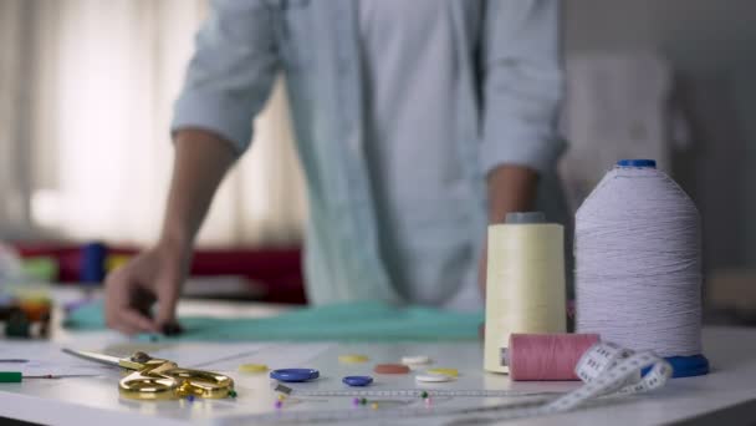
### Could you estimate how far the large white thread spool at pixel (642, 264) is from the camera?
Roughly 1.21 m

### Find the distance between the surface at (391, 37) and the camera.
Roughly 1.86 m

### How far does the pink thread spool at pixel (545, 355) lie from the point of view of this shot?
Roughly 1.21 m

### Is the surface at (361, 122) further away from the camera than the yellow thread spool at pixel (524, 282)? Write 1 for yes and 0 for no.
1

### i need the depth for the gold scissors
Roughly 1.14 m

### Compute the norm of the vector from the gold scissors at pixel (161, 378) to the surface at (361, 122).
Roughly 0.79 m

